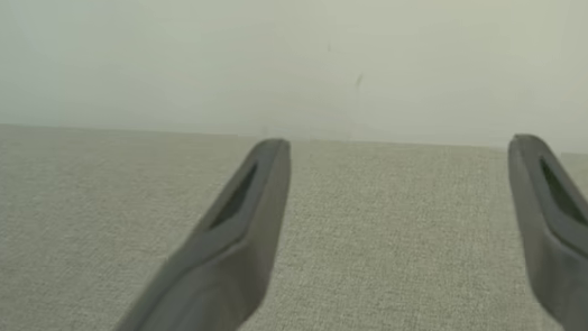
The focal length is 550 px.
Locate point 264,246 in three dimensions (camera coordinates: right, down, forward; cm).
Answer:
(-0.5, 1.3, 9.5)

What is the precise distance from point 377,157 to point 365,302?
17.1 centimetres

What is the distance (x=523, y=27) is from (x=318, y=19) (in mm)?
216

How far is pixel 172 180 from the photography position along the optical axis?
424 millimetres

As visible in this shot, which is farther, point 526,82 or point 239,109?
point 239,109

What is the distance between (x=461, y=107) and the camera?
57.3 centimetres

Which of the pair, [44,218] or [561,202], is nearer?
[561,202]

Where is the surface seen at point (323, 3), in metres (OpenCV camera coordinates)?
(0.031, -0.170, 0.575)

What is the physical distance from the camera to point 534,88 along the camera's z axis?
53.6 centimetres

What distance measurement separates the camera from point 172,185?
0.417m

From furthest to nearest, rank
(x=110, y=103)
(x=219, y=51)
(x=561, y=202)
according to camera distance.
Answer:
(x=110, y=103) > (x=219, y=51) > (x=561, y=202)

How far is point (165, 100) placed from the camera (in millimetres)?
694

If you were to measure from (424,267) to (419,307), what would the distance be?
3.2 cm

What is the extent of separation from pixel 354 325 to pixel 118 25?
1.683ft

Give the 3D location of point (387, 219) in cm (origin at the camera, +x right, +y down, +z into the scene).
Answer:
(5.9, 3.4, 34.6)

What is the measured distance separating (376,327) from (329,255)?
6.2 cm

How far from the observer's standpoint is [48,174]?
45.2 centimetres

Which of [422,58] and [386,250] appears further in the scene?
[422,58]

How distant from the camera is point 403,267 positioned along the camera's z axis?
1.002 feet

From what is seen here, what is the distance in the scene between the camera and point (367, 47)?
0.580 metres

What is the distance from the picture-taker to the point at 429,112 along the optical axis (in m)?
0.589

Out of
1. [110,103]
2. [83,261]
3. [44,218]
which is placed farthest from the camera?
[110,103]

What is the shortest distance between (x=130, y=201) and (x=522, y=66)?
386mm
